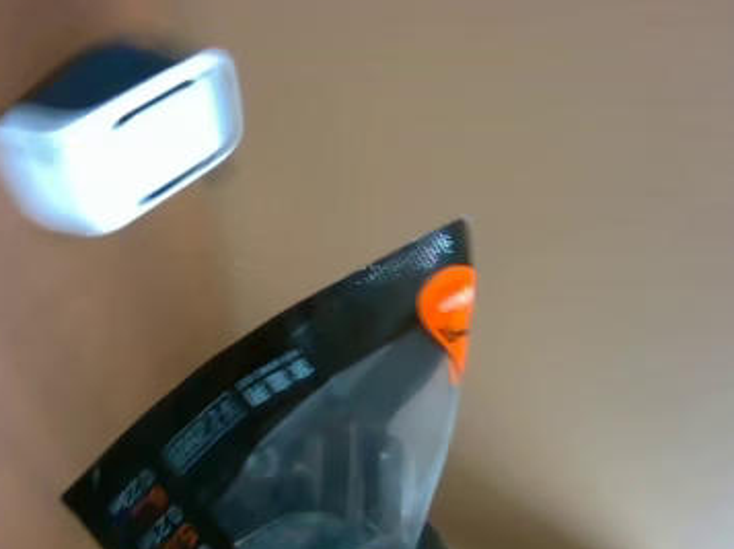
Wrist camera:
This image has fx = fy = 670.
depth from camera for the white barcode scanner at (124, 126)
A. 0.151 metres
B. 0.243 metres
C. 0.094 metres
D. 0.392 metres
D.
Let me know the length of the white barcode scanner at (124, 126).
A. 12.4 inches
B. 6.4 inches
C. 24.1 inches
B.
